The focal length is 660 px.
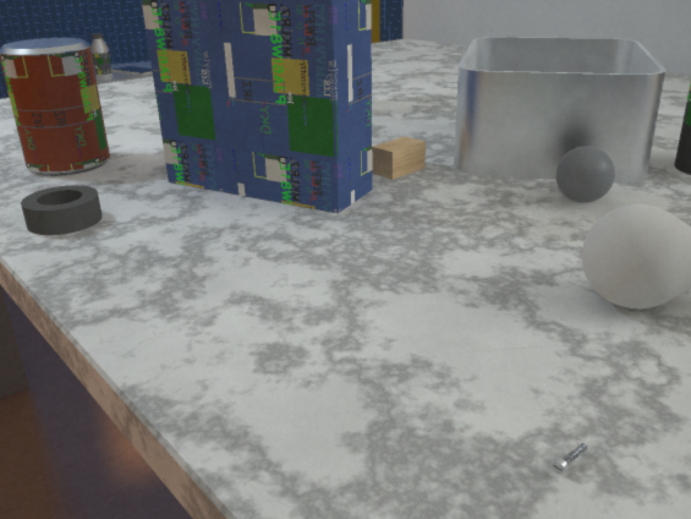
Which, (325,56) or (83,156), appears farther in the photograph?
(83,156)

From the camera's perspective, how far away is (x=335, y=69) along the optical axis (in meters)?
0.46

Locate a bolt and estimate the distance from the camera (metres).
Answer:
(563,463), 0.254 metres

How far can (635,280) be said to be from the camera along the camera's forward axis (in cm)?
33.8

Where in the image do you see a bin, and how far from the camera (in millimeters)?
[555,104], 534 millimeters

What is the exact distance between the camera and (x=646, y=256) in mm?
334

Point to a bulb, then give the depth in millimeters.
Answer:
[654,257], 333 millimeters

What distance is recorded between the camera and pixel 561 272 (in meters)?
0.41

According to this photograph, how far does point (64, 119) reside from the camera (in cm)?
57.8

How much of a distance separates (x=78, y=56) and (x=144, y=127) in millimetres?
177

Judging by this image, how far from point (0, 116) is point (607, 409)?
782 mm

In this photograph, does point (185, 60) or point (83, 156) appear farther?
point (83, 156)

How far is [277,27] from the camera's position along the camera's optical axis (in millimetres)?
464

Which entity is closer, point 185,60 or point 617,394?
point 617,394

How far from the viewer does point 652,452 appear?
0.27m

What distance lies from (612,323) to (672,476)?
0.11m

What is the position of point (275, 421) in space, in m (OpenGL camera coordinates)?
(-0.030, -0.070, -0.288)

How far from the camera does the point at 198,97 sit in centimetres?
52.2

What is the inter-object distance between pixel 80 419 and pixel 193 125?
132.8 centimetres

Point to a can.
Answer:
(55,105)

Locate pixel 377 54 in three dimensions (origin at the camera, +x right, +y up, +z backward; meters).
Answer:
(0.056, 0.361, -1.171)
